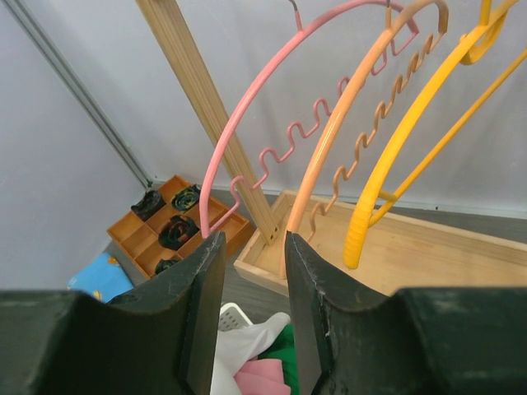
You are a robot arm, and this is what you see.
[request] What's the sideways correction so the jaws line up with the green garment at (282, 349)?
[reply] Looks like 3.8 cm to the right.
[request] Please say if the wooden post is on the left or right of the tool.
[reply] It's left for the wooden post.
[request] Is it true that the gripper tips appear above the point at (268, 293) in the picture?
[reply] Yes.
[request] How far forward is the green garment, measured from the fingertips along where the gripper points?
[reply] I'd say 5.6 cm.
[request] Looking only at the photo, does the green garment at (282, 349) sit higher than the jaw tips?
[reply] No.
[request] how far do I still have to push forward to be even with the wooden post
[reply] Close to 34.7 cm.
